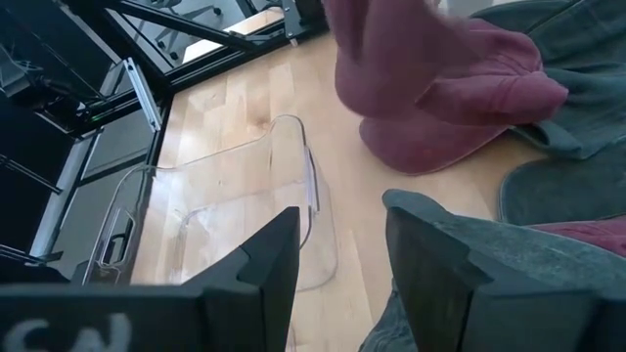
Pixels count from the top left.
[request] Which vertical direction in image space decreases the gripper's distance from the maroon cap @ (x=603, y=234)?
[reply] down
[request] Is the Euclidean distance from the gripper fingertips to the hat @ (x=558, y=190) greater than 720mm? Return a boolean.
[reply] false
[request] Quick question: does the maroon cap @ (x=603, y=234) need to move left to line up with the motionless gripper? Return a boolean.
[reply] true
[request] How should the cloth @ (x=577, y=35) be displaced, using the camera's left/right, up/down and forward/back directions, so that it sits where the hat @ (x=558, y=190) is? Measure in mm.
[reply] left 69mm / down 172mm / back 59mm
